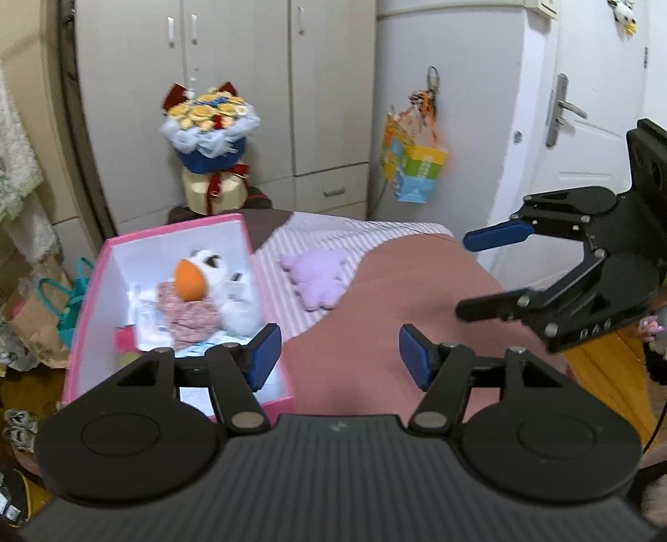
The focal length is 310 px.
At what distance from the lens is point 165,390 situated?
63 mm

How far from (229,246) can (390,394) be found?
287 mm

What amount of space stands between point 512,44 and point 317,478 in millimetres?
825

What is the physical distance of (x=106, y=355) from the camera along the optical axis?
26.6 cm

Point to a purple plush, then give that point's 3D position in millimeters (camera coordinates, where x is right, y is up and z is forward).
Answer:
[317, 277], at (-25, -27, 413)

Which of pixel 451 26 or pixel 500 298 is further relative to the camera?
pixel 451 26

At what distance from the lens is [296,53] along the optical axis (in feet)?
2.85

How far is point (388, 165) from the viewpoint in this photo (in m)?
0.99

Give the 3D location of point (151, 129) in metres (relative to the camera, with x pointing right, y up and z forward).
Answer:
(-0.575, 0.396, 0.781)

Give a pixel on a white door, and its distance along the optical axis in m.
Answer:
(584, 125), 0.681 m

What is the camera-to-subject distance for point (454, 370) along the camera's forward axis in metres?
0.08

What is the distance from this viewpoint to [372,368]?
344 millimetres

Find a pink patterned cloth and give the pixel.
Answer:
(190, 315)

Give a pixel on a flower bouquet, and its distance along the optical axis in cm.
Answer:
(209,133), 65.8 cm

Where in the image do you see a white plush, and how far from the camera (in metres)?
(217, 267), 0.381 metres

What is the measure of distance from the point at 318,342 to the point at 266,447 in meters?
0.33

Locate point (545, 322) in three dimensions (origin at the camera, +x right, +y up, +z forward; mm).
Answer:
(111, -35, 135)

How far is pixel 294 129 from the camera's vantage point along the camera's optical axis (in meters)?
1.03

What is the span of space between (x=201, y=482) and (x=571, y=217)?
0.24 metres

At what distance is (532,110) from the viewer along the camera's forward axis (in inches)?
23.52

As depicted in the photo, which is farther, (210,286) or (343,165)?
(343,165)

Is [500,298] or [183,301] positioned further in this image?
[183,301]

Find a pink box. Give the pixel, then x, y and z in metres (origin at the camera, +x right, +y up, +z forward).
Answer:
(86, 317), at (-0.262, -0.063, 0.243)
